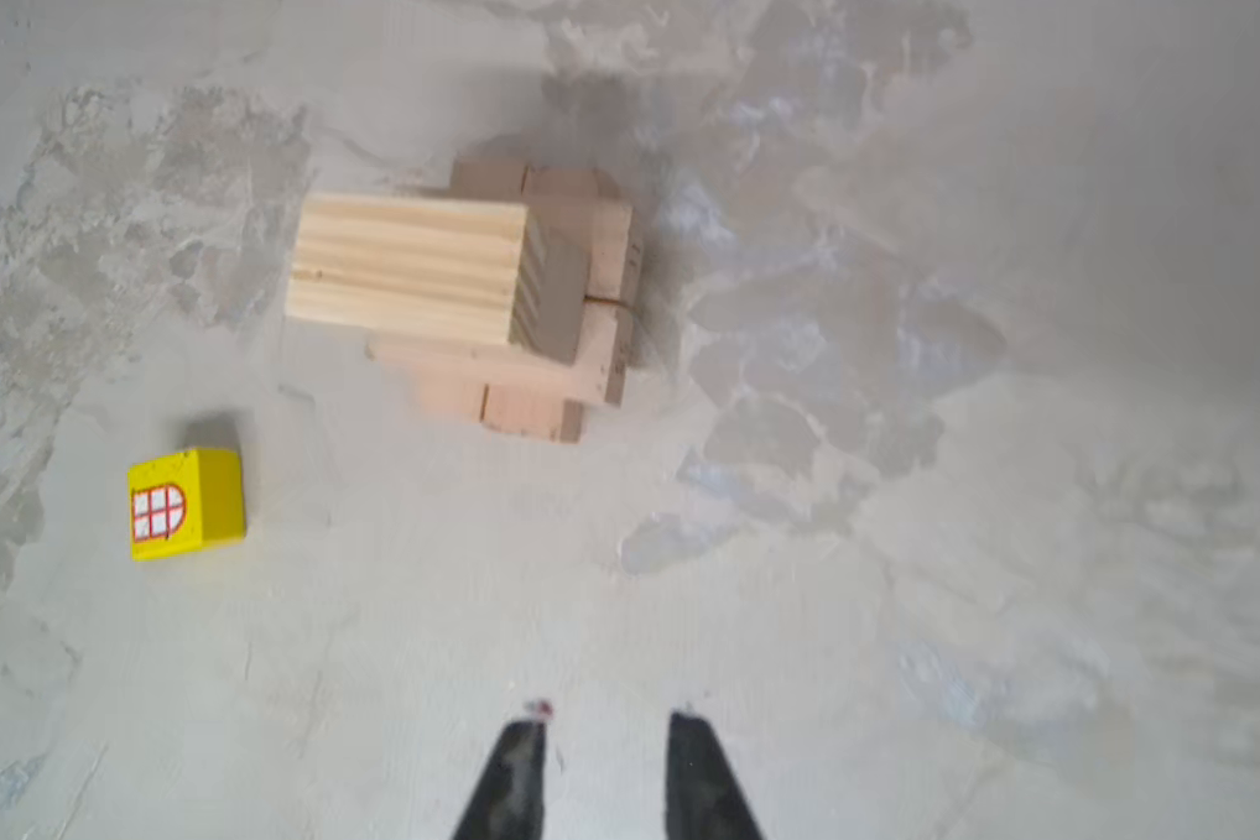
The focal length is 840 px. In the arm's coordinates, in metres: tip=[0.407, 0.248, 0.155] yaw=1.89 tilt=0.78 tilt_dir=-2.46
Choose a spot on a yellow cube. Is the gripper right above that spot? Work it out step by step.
Yellow cube: at (187, 486)
Where the gripper would land: (768, 635)
Gap right in the picture ~ -0.176 m
Gap up in the picture ~ 0.038 m
Picture right, in the arm's axes = (cos(yaw), sin(yaw)) = (cos(1.89), sin(1.89)) = (-0.314, 0.949)
Picture up, in the arm's axes = (-sin(yaw), cos(yaw)) = (-0.949, -0.314)
Move = gap right * picture right + gap up * picture up = -0.176 * (-0.314, 0.949) + 0.038 * (-0.949, -0.314) = (0.019, -0.179) m
Target = tip + move = (0.407, 0.248) + (0.019, -0.179) = (0.426, 0.069) m
Length of the move = sqrt(0.019**2 + (-0.179)**2) = 0.180 m
Lined up (within 0.02 m)? 0.180 >= 0.02, so no
